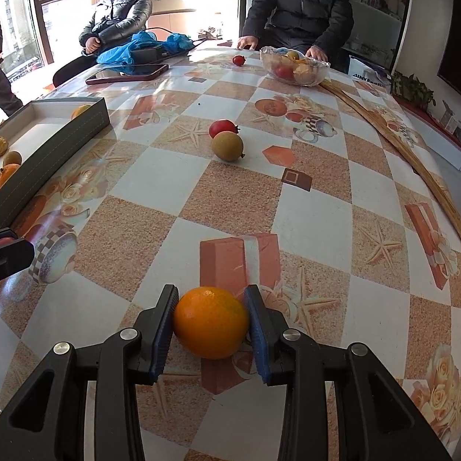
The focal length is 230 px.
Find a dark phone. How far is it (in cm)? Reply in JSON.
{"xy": [129, 72], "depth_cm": 32.8}
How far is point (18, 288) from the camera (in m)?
0.121
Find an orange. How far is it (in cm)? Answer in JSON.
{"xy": [211, 323], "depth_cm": 8.9}
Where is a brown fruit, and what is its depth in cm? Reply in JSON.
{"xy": [228, 146], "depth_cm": 17.2}
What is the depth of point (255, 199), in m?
0.165
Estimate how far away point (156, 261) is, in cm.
13.8
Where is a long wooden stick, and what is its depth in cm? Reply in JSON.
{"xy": [372, 117], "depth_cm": 24.7}
